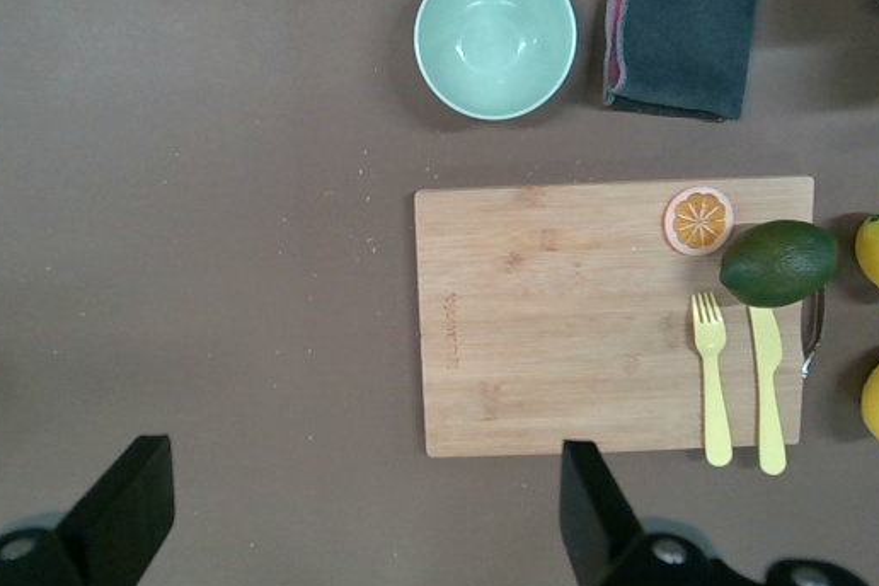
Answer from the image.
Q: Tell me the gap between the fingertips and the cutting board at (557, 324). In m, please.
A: 0.421 metres
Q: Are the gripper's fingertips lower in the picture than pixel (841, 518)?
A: no
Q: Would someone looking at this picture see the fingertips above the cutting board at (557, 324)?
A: no
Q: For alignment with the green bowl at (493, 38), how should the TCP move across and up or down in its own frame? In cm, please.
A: 7.6 centimetres to the right and 15.8 centimetres up
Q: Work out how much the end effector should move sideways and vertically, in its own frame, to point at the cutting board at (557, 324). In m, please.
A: 0.135 metres to the right and 0.079 metres down
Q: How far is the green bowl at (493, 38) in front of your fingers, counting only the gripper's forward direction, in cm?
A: 38.3 centimetres
